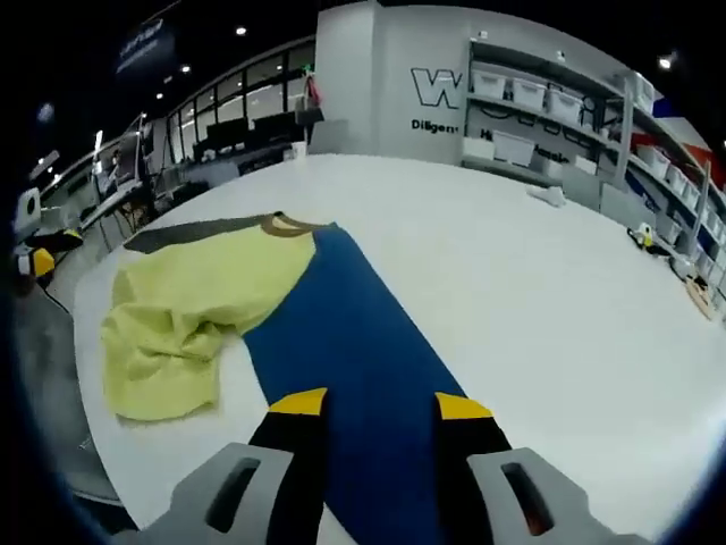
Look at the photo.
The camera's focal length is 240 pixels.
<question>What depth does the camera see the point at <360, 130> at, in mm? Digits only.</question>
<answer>2182</answer>
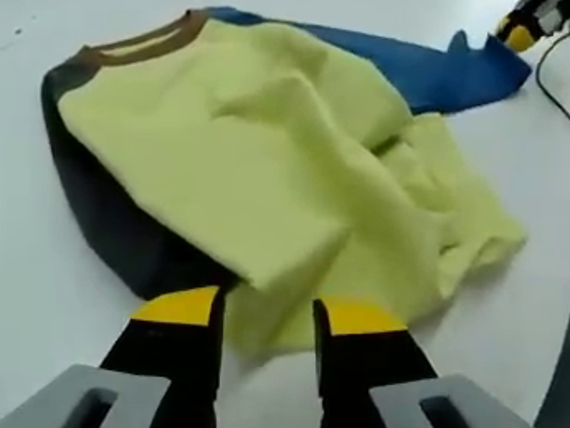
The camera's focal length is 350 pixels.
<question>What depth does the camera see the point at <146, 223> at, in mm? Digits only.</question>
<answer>168</answer>
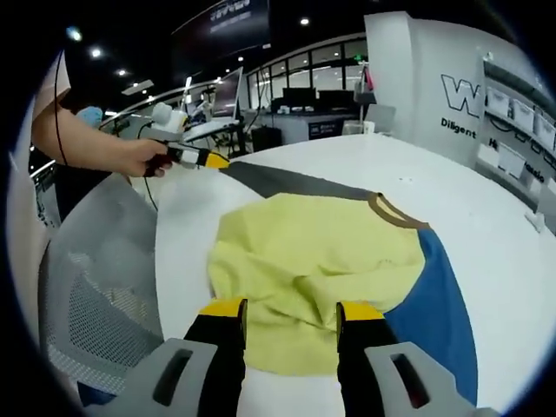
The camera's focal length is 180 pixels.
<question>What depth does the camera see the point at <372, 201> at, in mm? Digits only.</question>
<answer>338</answer>
